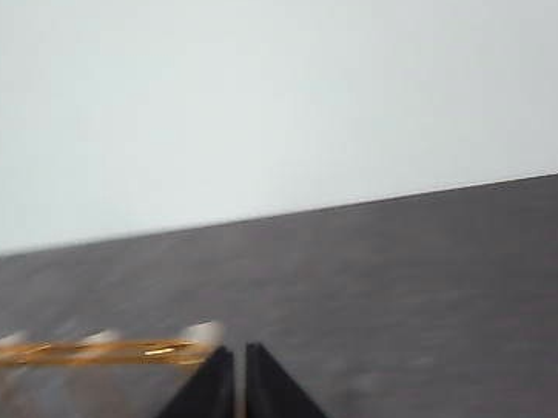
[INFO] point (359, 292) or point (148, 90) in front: point (359, 292)
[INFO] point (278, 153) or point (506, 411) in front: point (506, 411)
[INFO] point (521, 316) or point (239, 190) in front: point (521, 316)
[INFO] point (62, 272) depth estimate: 901 mm
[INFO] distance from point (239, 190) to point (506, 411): 456 mm
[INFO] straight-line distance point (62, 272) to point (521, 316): 580 mm
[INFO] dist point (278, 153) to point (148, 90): 176 mm
